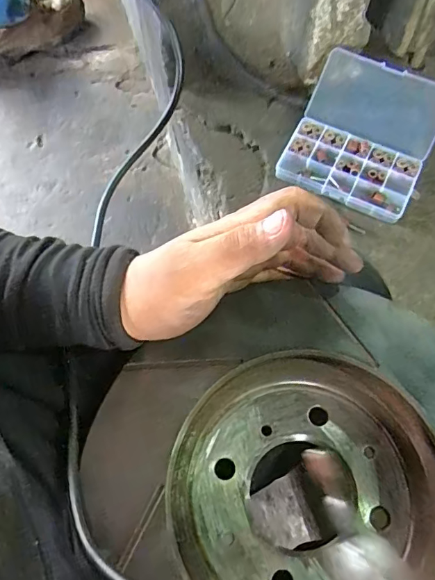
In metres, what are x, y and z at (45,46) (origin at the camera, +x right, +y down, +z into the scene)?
(-0.369, -0.521, 1.026)

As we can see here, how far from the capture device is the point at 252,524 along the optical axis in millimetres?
281

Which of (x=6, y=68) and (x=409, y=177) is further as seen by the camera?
(x=6, y=68)

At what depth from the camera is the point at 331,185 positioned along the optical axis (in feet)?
1.989

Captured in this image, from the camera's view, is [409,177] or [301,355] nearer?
[301,355]

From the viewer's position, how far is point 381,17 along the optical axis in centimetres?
65.1

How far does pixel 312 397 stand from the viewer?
1.018 ft

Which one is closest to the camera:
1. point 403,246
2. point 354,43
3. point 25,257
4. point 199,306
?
point 199,306

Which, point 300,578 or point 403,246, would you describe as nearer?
point 300,578

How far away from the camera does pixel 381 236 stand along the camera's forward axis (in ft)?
1.910

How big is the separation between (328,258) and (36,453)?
0.202 m

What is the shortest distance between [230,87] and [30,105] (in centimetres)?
51.3

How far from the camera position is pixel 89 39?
40.81 inches

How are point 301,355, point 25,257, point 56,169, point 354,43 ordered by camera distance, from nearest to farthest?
point 25,257
point 301,355
point 354,43
point 56,169

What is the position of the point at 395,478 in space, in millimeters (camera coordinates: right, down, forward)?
(111, 118, 287)

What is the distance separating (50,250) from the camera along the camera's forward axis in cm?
25.8

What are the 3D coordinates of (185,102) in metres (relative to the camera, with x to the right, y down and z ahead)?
(-0.045, -0.265, 0.671)

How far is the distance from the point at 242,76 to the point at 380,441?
0.542 metres

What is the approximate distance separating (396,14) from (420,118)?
14.0 cm

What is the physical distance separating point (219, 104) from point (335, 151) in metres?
0.181

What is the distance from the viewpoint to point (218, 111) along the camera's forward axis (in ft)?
2.207

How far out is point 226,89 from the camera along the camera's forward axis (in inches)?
26.31

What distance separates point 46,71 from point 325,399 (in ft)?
3.249
